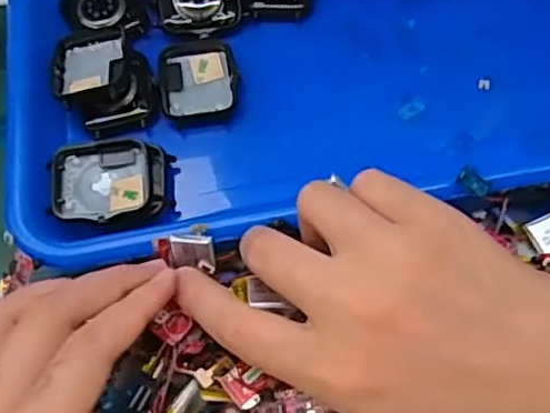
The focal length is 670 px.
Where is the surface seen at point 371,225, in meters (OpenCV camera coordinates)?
(0.033, 0.006, 0.229)

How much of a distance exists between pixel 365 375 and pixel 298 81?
0.550 ft

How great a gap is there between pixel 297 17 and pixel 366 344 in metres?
0.193

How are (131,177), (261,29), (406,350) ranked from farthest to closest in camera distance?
(261,29), (131,177), (406,350)

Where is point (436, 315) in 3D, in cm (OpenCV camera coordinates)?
(5.2, 3.5, 21.4)

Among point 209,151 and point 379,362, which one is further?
point 209,151

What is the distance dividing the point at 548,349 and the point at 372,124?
14.7cm

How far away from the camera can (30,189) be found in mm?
291

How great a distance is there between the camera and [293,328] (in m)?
0.223

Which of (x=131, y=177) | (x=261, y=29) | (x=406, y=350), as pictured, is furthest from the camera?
(x=261, y=29)

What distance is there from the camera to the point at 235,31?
33.9 cm

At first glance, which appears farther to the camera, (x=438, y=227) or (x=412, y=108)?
(x=412, y=108)

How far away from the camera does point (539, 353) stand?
215 mm

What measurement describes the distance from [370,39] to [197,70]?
3.57 inches

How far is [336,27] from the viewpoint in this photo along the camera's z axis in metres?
0.343

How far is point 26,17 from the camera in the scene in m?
0.322

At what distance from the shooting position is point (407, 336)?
0.213 meters

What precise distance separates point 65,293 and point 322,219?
3.75 inches

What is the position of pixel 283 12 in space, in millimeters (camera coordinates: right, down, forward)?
(5, -101, 342)

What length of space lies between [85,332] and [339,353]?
0.084 metres

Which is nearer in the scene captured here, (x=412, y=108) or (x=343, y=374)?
(x=343, y=374)

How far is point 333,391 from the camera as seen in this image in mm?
217

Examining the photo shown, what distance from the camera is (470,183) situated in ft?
0.912
